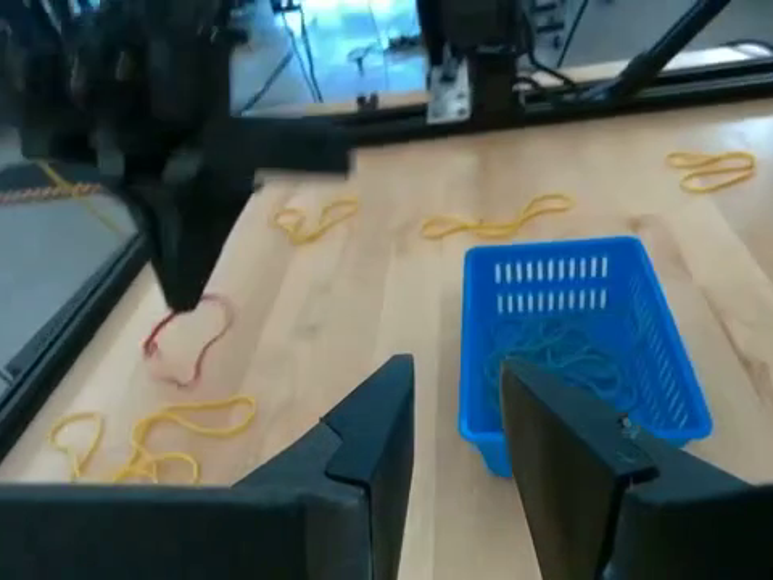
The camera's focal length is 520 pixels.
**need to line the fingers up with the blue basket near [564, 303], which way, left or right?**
Right, no doubt.

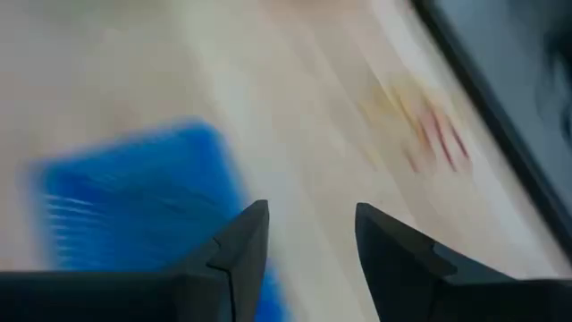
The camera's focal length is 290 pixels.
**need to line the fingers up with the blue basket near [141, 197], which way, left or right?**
Left, no doubt.

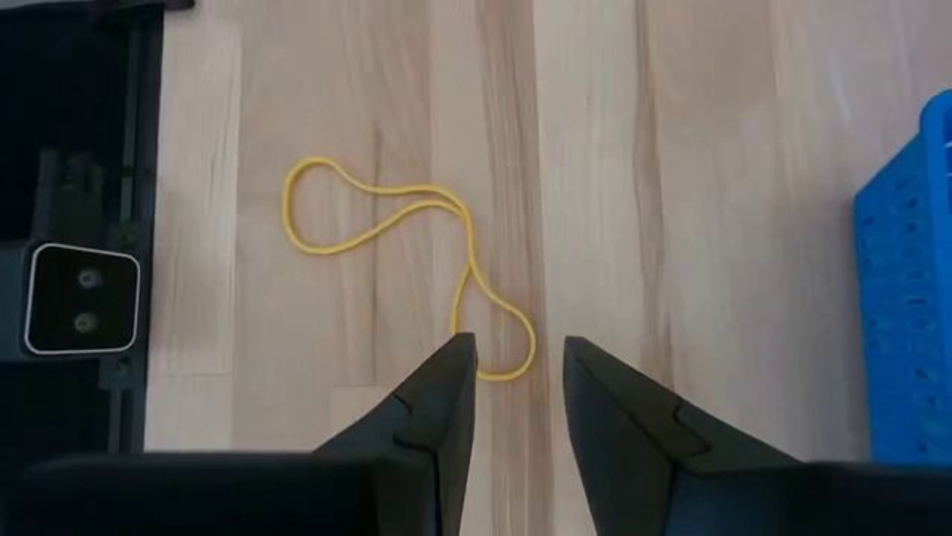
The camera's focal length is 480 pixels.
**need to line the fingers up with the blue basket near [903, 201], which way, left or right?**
Right, no doubt.

